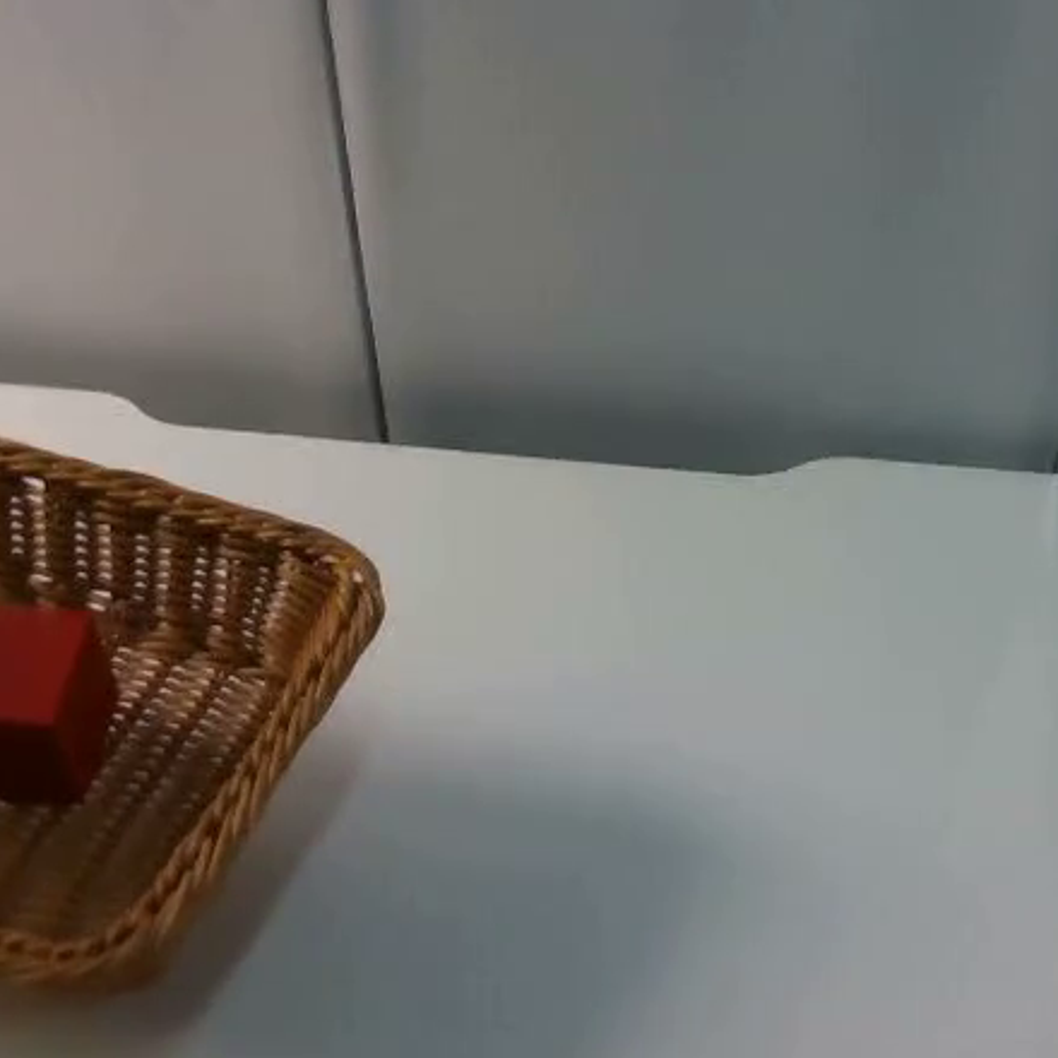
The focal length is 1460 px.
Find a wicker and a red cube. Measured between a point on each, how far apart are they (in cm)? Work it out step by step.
Wicker: at (239, 619), depth ~ 58.7 cm
Red cube: at (25, 679), depth ~ 53.6 cm
Offset in the image plane ~ 6.4 cm
Depth offset = 58.7 - 53.6 = 5.1 cm
Straight-line distance = sqrt(offset in the image plane**2 + depth offset**2) = sqrt(6.4**2 + 5.1**2) = 8.2 cm
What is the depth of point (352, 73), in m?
0.774
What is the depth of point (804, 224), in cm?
78.4
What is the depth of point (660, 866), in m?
0.575
